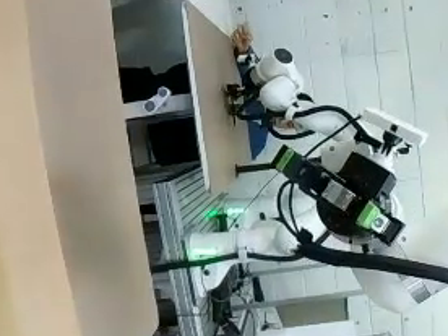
Of point [70, 33] and point [275, 27], the one nearer the lens is point [70, 33].
Looking at point [343, 315] and point [382, 75], the one further back is point [382, 75].
Measured point to point, point [91, 262] and point [343, 315] are 1.79 m apart.
Between point [91, 262] and point [430, 4], the lens is nearest to point [91, 262].
The straight-line distance between point [430, 4] and point [382, 75] is 0.53 m.
From point [275, 27] to point [85, 242] it is 2.82 m.
Point [85, 242] has a depth from the camera of 0.76 m.
